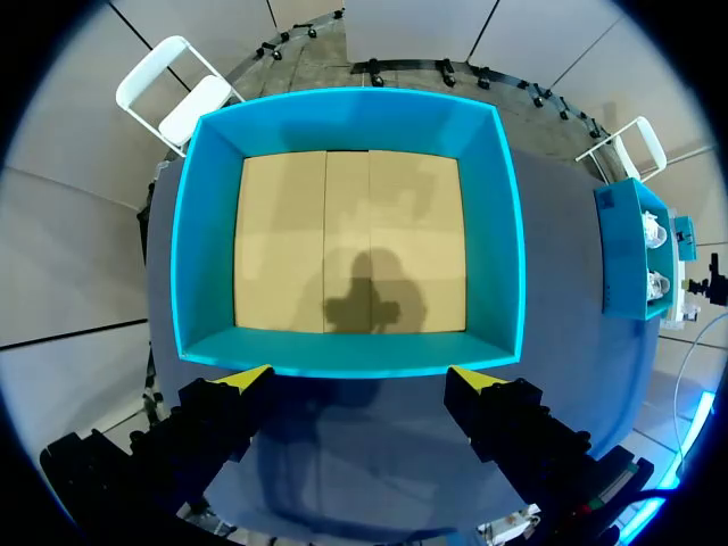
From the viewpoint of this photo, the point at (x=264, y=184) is 338 mm away.
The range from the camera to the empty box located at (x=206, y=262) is 265 mm.
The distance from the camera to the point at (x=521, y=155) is 346 mm.
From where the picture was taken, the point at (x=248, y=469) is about 343 mm away.
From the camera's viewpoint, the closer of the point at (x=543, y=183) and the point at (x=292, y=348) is the point at (x=292, y=348).
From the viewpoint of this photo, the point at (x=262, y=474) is 342 mm away.
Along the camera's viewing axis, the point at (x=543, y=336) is 346 mm out.
